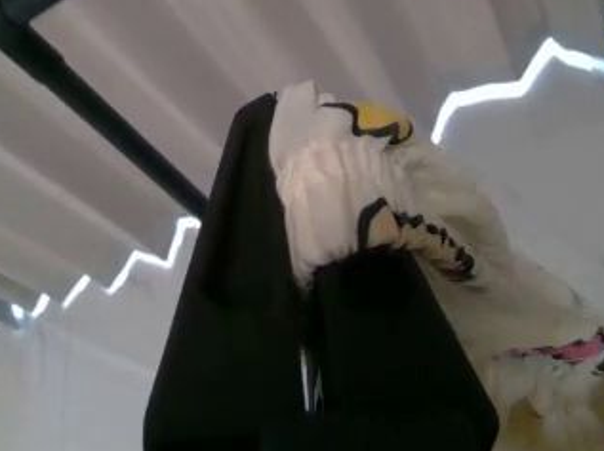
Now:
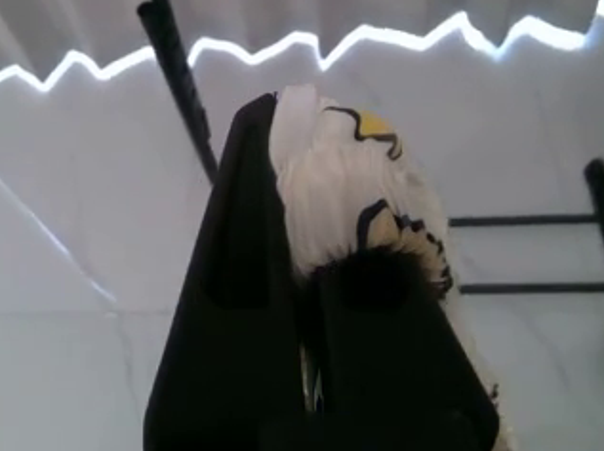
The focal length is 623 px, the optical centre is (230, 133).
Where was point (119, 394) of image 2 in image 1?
out of view
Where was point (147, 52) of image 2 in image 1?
hidden
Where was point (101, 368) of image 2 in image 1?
out of view
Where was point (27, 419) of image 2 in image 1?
out of view
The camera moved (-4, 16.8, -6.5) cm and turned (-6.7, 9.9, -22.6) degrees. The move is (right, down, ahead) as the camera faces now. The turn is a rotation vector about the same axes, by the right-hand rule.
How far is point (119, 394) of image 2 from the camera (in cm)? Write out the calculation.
Same point in image 1: out of view, so can't triangulate
Depth by eye ≈ 117.4 cm
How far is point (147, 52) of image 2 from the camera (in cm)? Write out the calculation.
Same point in image 1: hidden, so can't triangulate
Depth by eye ≈ 160.3 cm
